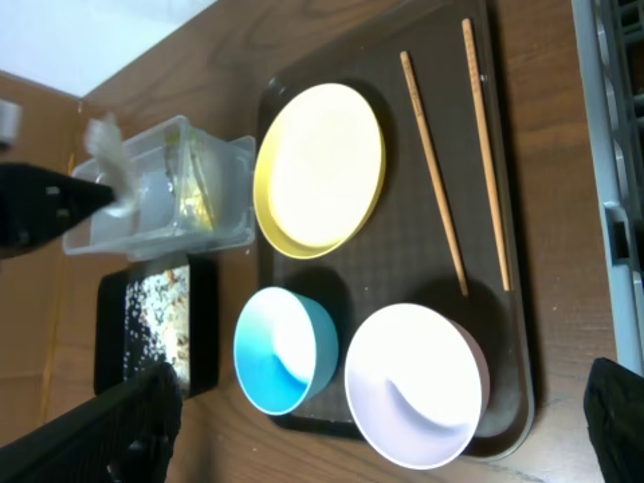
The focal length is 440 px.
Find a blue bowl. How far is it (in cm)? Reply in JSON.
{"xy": [287, 344], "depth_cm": 46.9}
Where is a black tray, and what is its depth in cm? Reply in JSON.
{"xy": [388, 269], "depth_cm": 40.3}
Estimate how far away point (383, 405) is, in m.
0.37
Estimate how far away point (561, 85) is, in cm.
32.9
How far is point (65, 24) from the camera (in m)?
0.71
